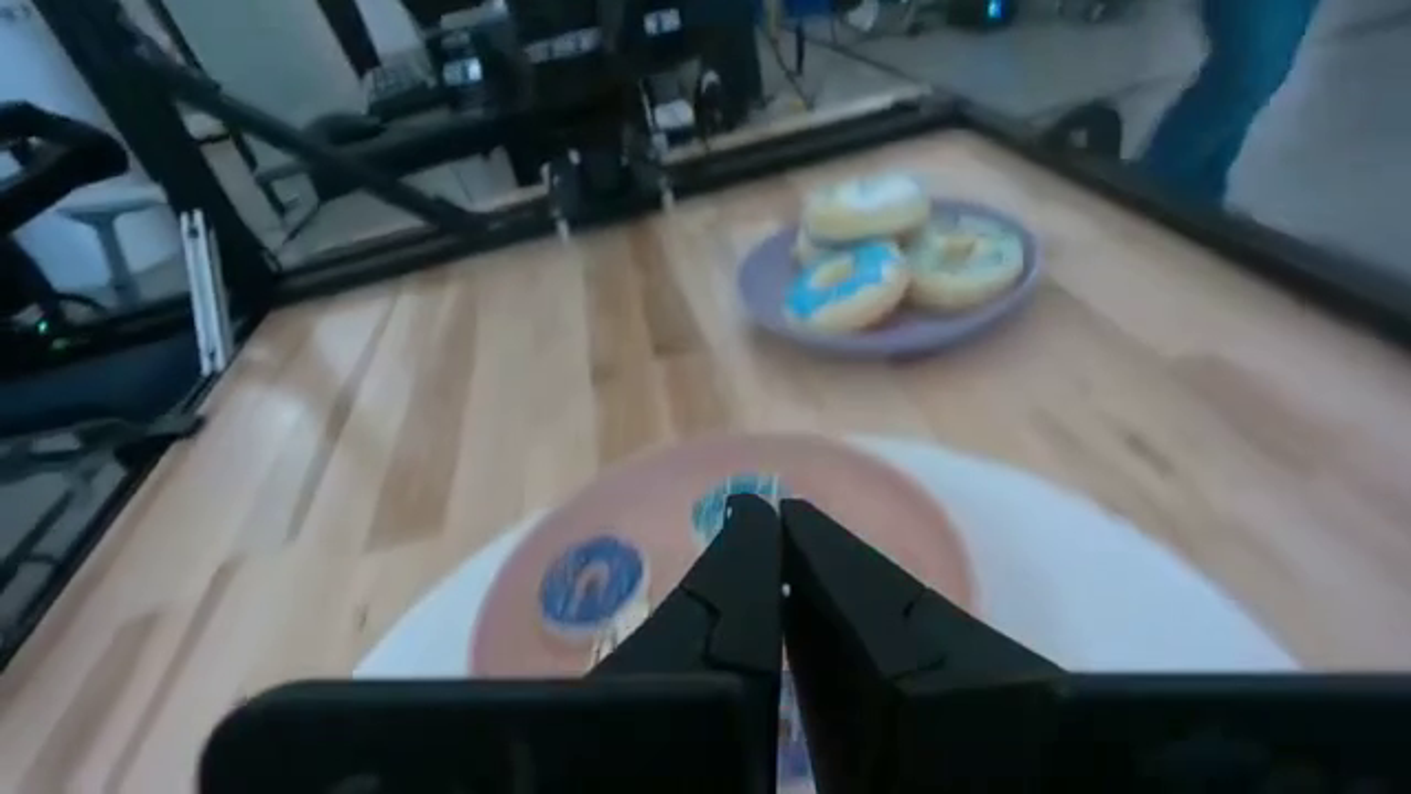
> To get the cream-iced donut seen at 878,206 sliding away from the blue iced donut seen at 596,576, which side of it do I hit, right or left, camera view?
Left
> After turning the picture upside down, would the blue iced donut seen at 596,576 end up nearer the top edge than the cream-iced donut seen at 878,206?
Yes
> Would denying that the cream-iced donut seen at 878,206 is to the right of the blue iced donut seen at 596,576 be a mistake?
Yes
